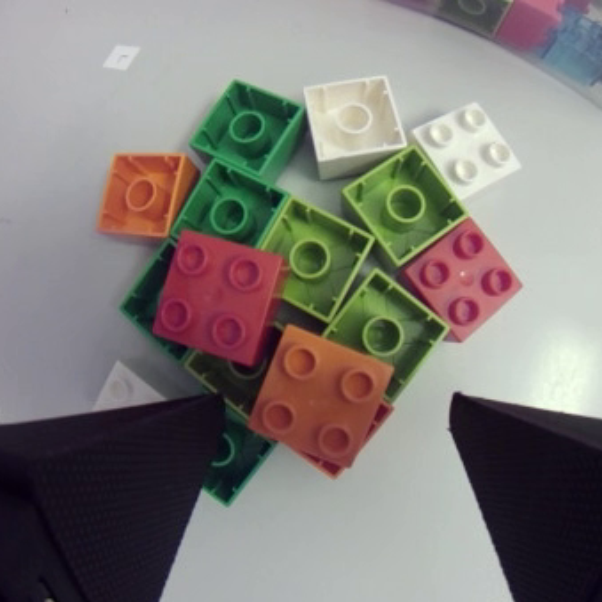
Q1. The orange brick seen at [320, 395] is the destination. Which way should the red brick seen at [217, 295] be pushed: left or right?
A1. right

Q2. In this gripper camera view, is the orange brick seen at [320, 395] too wide to fit between fingers that open to 0.02 m?
A2. yes

Q3. In this photo, which way must the red brick seen at [217, 295] travel vertically to reach the orange brick seen at [320, 395]: up or down?
A3. down

